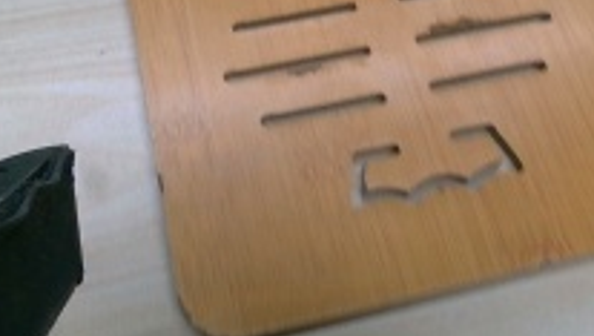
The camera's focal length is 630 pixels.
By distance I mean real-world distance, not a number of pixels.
From the spot at pixel <517, 323> to the spot at pixel <176, 236> it is 8.8 centimeters.
The Euclidean distance from the spot at pixel <265, 265> to the spot at pixel <423, 211> measures 4.3 centimeters.
The image puts the spot at pixel <113, 325> at a depth of 15.2 centimeters.
The z-distance from the camera to the spot at pixel <265, 265> is 15.7 centimeters.
